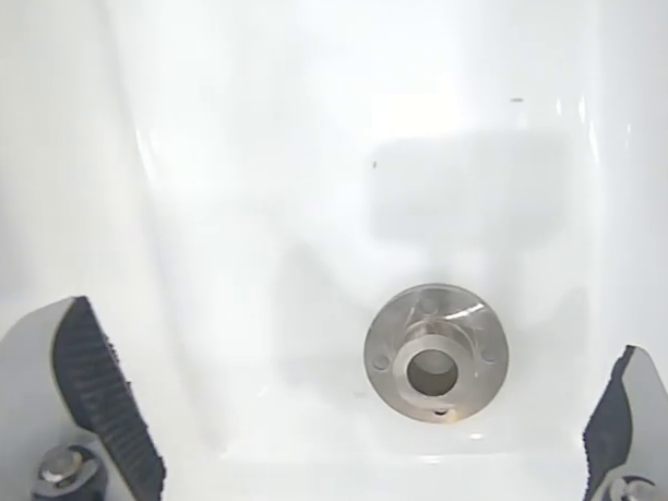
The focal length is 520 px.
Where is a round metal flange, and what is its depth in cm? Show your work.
Location: (438, 346)
Edges: (364, 353), (508, 353)
Size in the image = 508 - 364 = 144 px
Physical size: about 5.6 cm
Depth = focal length * physical size / size in the image = 520 * 5.6 / 144 = 20.2 cm
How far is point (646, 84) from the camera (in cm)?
17.0
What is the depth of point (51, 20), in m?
0.203
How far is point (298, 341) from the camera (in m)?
0.223
